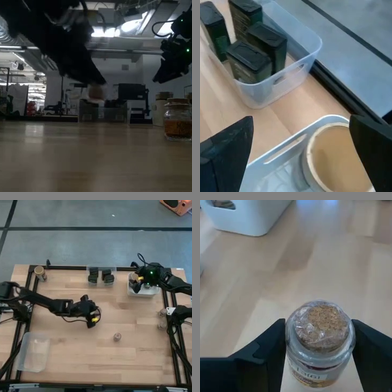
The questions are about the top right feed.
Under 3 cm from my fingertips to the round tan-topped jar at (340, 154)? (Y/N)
N.
